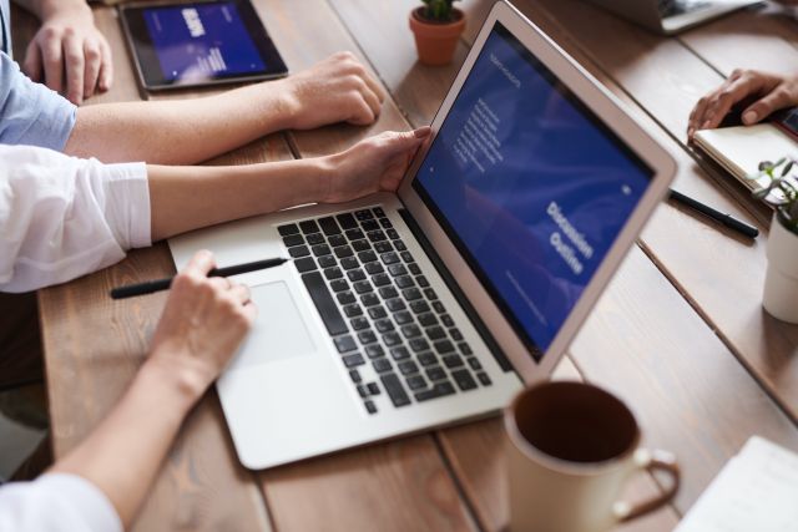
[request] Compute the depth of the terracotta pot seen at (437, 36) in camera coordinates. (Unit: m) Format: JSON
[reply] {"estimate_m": 1.55}
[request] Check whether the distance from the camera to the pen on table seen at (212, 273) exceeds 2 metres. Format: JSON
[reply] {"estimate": false}
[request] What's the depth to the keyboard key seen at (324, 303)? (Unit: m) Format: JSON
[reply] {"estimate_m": 1.20}
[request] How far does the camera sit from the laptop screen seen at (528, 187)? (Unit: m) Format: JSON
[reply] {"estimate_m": 1.16}
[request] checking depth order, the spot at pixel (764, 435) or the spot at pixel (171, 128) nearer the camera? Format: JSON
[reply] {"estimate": "spot at pixel (764, 435)"}
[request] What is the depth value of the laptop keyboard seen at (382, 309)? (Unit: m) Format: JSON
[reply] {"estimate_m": 1.20}
